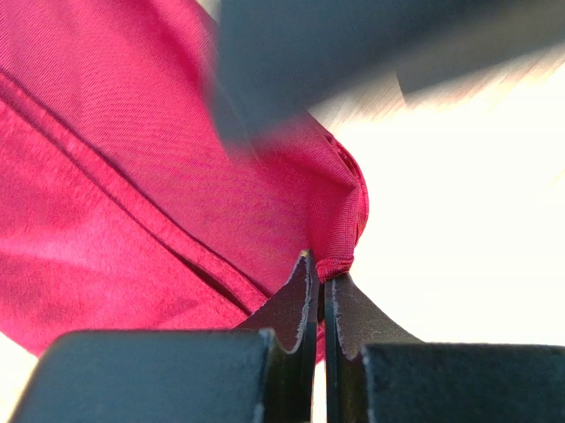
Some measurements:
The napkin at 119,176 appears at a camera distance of 16.5 centimeters.
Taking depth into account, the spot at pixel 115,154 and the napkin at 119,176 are 0.9 centimeters apart.
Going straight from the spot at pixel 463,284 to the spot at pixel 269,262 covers 8.7 centimeters.
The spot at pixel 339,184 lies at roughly 15.4 centimeters from the camera.
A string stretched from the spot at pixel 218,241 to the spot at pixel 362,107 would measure 8.3 centimeters.
